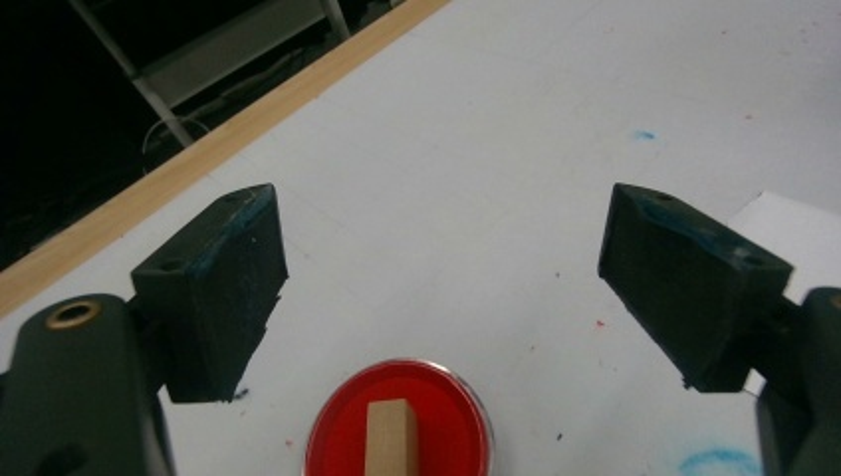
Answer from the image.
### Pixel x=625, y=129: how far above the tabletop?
It's 0.0 cm up.

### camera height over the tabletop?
The camera is at 19.6 cm.

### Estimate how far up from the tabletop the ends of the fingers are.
I'd estimate 11.7 cm.

